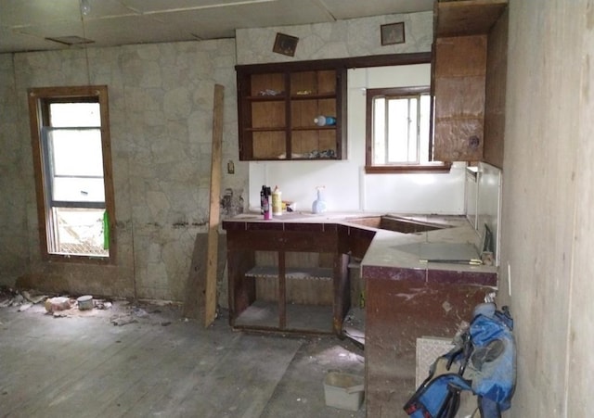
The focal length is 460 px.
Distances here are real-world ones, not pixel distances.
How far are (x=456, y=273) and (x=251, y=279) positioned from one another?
238cm

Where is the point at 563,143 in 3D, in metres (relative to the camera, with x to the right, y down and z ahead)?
(0.61, -0.15, 1.05)

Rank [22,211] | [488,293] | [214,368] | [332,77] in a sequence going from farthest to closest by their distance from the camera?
1. [22,211]
2. [332,77]
3. [214,368]
4. [488,293]

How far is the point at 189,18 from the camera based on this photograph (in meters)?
3.56

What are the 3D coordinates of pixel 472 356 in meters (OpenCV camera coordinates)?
(0.57, 0.47, 1.48)

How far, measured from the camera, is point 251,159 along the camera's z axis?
12.9 ft

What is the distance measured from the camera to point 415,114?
3715 millimetres

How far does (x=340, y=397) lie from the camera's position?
2705mm

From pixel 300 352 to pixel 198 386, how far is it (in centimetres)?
82

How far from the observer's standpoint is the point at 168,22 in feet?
12.0

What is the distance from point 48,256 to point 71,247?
237 millimetres

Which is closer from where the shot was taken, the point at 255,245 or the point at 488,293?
the point at 488,293

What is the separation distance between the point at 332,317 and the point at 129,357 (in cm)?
158

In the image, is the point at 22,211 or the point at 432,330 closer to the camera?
the point at 432,330

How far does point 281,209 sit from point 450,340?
2.02 m

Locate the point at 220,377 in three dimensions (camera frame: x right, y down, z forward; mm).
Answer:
(-515, 1137, 3100)

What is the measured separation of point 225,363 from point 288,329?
0.62 metres

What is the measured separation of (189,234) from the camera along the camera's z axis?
447 cm

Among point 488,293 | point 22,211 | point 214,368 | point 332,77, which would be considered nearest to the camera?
point 488,293

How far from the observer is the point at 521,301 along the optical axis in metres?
1.52

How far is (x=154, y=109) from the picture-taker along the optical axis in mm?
4406

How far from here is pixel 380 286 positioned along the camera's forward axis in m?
2.25

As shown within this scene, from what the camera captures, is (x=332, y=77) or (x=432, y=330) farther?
(x=332, y=77)
